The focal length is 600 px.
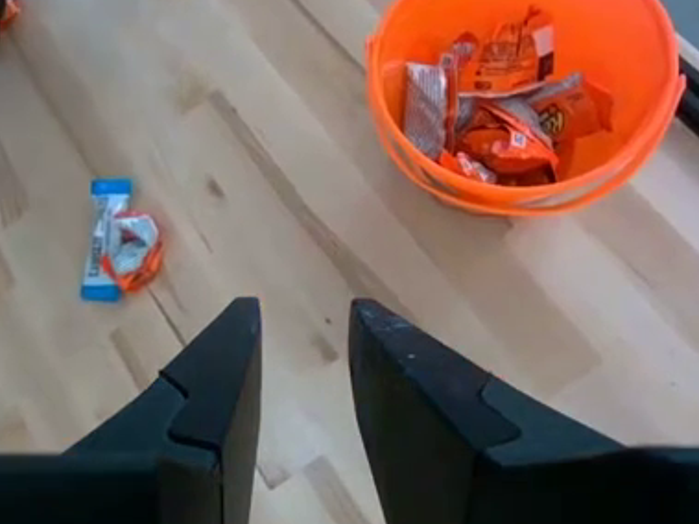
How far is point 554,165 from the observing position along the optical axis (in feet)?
1.130

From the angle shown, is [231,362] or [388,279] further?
[388,279]

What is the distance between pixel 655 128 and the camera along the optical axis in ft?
0.992

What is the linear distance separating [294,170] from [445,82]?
125 mm

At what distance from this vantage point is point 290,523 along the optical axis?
39.0cm

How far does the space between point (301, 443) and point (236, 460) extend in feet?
1.109

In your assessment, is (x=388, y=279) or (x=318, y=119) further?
(x=318, y=119)

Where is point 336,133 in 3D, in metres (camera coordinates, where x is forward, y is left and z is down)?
(0.440, 0.011, -0.094)

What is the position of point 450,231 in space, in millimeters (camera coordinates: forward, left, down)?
(418, -66, -21)

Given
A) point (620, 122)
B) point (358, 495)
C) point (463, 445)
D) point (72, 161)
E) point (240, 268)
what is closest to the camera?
point (463, 445)

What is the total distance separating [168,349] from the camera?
1.376 ft

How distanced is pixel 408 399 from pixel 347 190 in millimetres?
360

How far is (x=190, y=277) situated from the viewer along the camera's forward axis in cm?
42.8

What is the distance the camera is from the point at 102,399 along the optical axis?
0.416 metres

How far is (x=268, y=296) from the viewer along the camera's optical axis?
0.421 m

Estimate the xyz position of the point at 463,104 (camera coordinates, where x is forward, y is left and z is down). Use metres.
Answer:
(0.373, -0.068, -0.096)

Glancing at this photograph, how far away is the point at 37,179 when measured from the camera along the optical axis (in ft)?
1.496

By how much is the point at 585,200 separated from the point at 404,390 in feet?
0.878

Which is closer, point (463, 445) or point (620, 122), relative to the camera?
point (463, 445)

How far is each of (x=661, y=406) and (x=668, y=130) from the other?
0.176 m

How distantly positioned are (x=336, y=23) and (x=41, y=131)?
0.848 feet

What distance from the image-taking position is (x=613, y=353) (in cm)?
39.4

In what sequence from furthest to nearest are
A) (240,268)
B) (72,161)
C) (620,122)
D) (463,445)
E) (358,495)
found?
(72,161)
(240,268)
(358,495)
(620,122)
(463,445)
